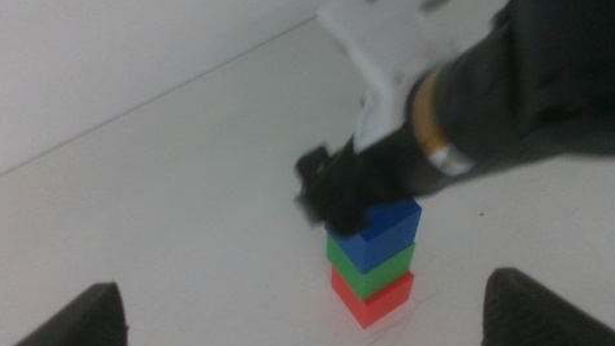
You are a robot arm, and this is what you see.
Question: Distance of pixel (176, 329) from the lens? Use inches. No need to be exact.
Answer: 21

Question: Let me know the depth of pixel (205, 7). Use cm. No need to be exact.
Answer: 65

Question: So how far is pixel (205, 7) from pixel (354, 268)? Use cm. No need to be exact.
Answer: 36

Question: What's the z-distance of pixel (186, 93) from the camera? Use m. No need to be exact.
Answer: 0.72

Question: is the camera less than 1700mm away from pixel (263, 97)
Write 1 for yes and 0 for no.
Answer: 1

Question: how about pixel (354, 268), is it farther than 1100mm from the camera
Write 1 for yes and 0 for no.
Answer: 0

